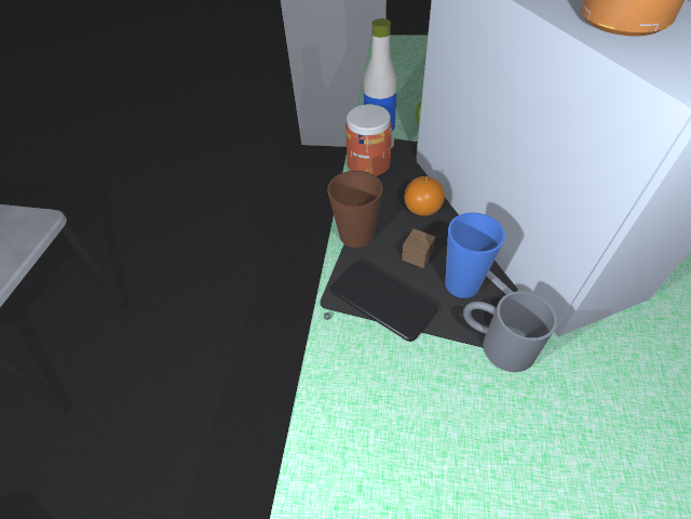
The distance from the camera to the cube at (418, 248) is 656 millimeters.
From the look of it, the surface at (326, 371) is 580 millimeters from the camera.
From the look of it, the surface at (339, 129) is 2067 millimeters from the camera.
